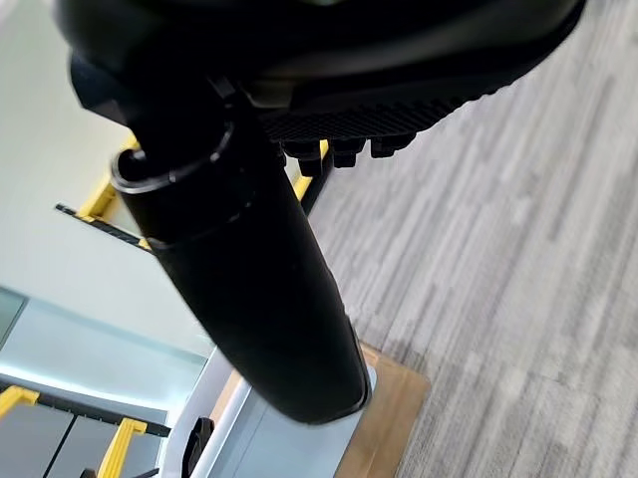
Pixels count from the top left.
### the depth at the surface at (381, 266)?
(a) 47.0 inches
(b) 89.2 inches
(a) 47.0 inches

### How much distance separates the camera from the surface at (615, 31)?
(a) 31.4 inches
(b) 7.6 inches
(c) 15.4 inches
(a) 31.4 inches

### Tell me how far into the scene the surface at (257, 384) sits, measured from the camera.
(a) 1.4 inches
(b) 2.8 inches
(b) 2.8 inches

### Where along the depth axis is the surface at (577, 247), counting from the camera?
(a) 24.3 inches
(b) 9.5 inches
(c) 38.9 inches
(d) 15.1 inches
(a) 24.3 inches

